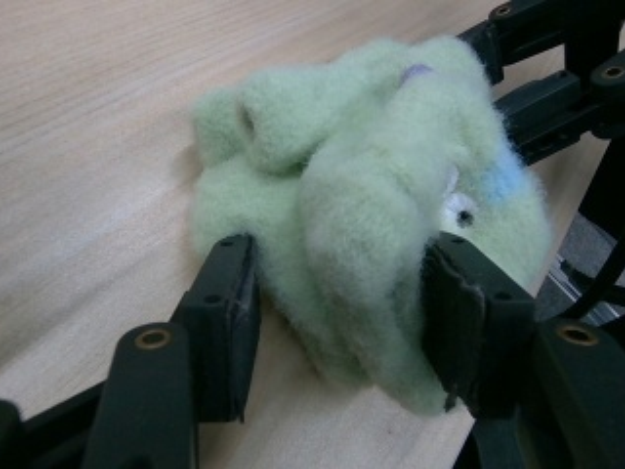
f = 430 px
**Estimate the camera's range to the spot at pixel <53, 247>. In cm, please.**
9.9 cm

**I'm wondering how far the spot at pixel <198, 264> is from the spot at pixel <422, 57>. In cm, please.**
7.9 cm

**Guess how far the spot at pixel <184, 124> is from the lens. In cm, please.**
12.8 cm

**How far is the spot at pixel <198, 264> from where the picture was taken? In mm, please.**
110 mm

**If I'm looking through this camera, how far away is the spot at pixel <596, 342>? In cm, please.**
6.1 cm

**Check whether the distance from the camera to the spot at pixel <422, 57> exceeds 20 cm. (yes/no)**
no

